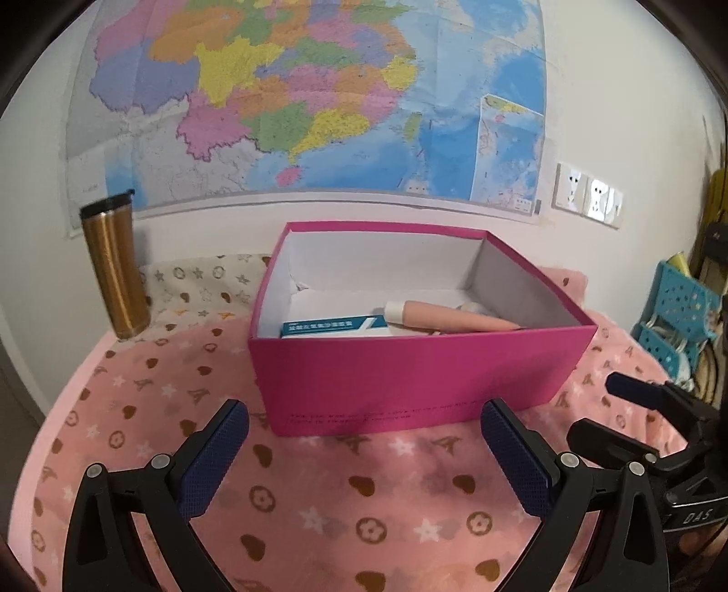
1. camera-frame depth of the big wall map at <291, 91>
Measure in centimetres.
27.9 cm
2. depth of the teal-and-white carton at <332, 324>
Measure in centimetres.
30.4 cm
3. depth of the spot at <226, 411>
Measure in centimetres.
9.1 cm
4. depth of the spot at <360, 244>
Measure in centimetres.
37.2 cm
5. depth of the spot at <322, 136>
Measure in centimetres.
32.3 cm
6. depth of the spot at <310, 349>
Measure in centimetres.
16.1 cm
